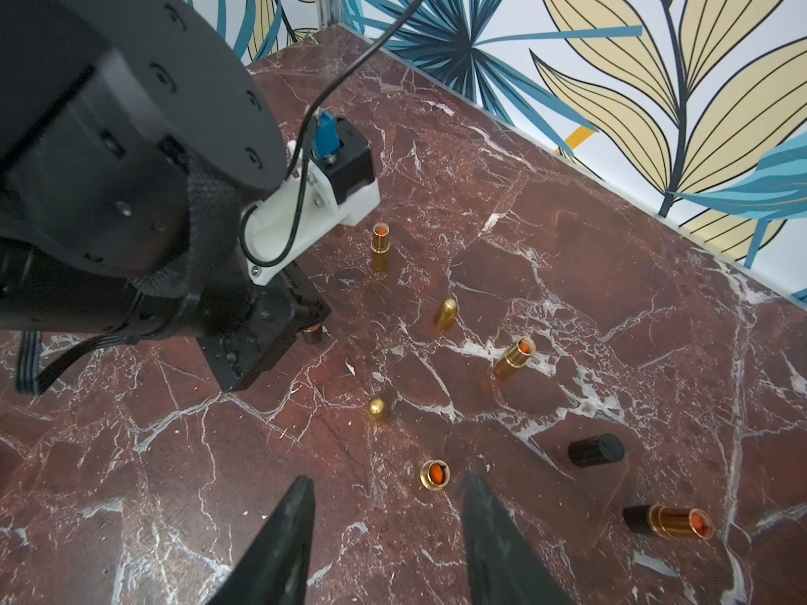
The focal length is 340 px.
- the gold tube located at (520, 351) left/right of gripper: right
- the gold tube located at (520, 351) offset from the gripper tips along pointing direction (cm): 17.7
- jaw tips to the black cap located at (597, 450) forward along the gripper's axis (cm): 12.9
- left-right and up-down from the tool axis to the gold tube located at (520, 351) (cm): right 11.2 and down 7.8
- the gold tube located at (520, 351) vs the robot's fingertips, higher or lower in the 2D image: higher
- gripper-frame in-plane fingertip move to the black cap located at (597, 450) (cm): right 16.6 and down 13.3
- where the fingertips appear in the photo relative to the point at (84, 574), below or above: above
